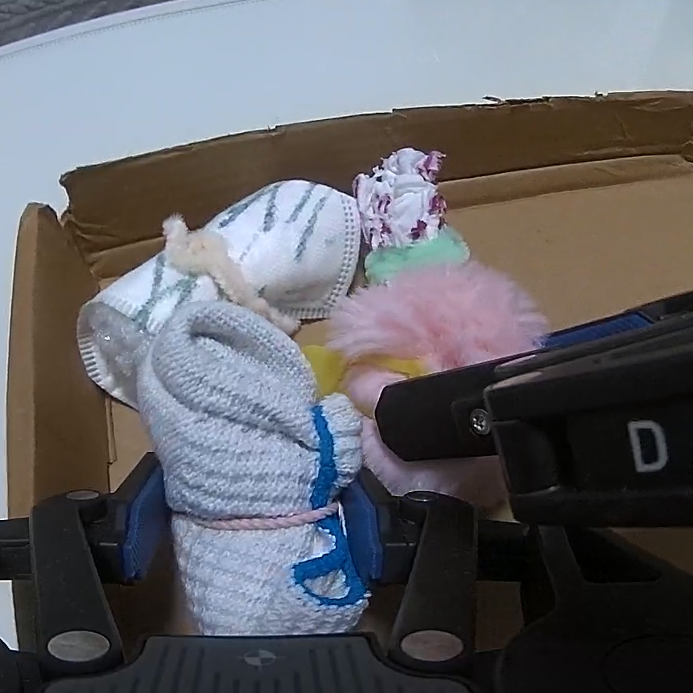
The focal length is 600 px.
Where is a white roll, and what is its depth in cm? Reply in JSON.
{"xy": [260, 260], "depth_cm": 17.4}
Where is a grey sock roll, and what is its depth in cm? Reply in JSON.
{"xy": [236, 432], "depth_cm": 13.2}
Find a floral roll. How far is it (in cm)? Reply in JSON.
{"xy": [400, 199], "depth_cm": 18.1}
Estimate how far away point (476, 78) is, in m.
0.273
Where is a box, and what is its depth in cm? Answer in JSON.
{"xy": [660, 127], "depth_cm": 20.4}
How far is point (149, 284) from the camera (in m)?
0.170
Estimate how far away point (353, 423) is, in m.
0.134
